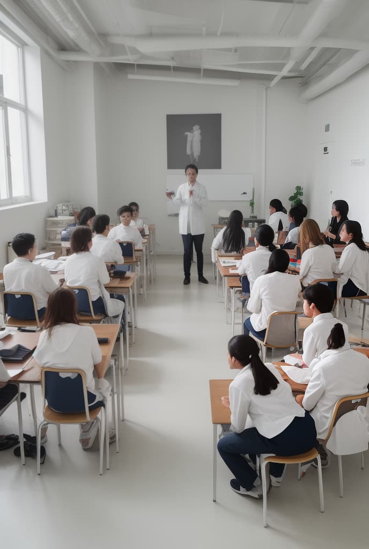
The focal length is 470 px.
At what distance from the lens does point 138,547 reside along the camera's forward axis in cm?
230

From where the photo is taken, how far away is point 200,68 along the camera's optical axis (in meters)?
9.32

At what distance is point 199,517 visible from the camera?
8.24 ft

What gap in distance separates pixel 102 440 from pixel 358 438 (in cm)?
147

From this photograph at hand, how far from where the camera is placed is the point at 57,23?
6.88 m

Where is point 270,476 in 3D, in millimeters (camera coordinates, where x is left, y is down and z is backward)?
(-485, 1147, -2686)

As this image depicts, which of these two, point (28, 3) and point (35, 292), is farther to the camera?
point (28, 3)

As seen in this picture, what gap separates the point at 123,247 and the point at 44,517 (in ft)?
12.9

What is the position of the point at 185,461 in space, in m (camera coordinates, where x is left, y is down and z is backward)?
(-0.01, 1.19, -3.02)

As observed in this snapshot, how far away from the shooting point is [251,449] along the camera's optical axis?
2439mm

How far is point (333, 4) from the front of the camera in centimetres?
499

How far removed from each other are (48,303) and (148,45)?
5.29 metres

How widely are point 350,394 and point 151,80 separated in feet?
29.0

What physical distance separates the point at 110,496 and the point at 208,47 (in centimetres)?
585

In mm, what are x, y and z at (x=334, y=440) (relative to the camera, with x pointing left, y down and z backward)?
(-786, 868, -2477)

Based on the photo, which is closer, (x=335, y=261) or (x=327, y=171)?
(x=335, y=261)

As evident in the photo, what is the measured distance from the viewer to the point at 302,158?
34.1 feet

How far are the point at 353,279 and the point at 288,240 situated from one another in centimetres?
176

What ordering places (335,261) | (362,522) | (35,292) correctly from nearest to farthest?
(362,522) → (35,292) → (335,261)

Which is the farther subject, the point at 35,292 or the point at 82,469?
the point at 35,292

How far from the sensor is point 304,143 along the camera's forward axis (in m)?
10.3

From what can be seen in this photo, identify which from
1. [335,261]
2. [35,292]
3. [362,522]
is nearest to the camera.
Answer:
[362,522]

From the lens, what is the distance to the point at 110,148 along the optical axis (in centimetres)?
1041
